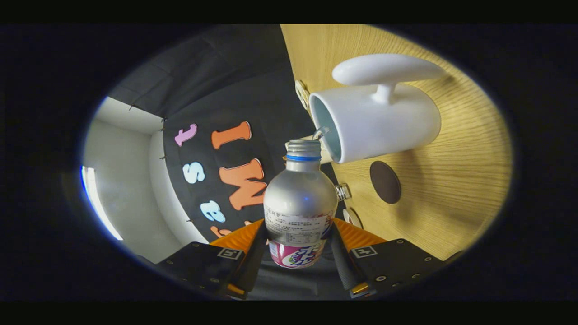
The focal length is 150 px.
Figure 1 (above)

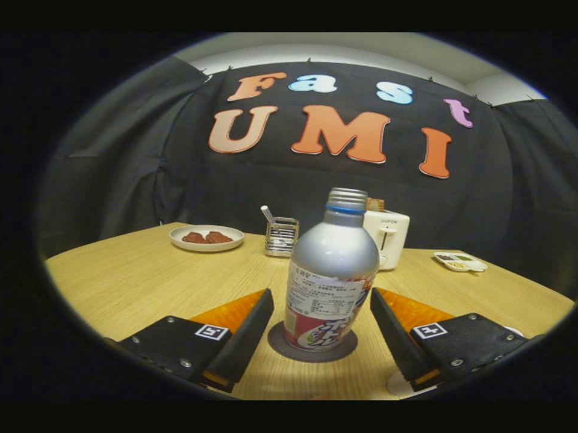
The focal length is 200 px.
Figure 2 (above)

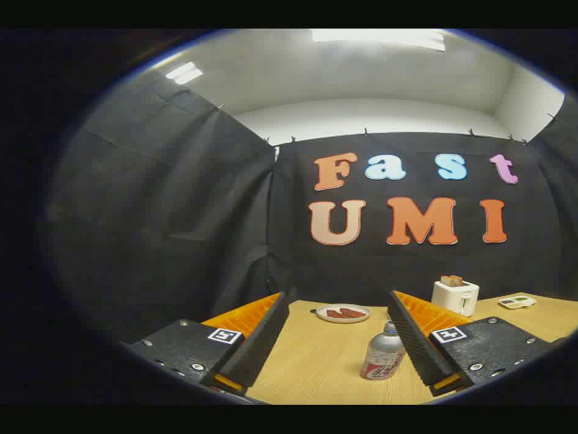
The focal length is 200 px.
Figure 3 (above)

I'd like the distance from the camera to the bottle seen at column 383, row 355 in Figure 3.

Estimated at 23.4 cm.

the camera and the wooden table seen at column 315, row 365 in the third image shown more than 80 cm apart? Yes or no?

No.

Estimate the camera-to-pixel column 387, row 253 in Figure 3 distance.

Roughly 88.3 cm from the viewpoint.

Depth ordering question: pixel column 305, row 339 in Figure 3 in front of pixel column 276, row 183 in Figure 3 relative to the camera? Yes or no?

Yes.

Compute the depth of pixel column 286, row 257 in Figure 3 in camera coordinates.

The camera is 117.2 cm from pixel column 286, row 257 in Figure 3.

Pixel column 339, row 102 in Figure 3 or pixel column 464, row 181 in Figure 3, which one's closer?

That's pixel column 464, row 181 in Figure 3.

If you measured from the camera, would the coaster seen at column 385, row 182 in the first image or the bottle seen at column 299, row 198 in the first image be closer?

It's the bottle.

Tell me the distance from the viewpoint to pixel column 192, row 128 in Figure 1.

84.7 cm.

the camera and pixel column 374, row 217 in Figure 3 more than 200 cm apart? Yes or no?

No.

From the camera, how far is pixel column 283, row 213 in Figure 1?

The depth is 10.0 cm.

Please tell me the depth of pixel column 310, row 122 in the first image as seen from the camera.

It's roughly 81.4 cm from the lens.

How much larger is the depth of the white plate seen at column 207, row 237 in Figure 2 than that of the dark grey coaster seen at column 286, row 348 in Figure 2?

35.2 cm.

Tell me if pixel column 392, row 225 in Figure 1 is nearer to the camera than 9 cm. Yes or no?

No.

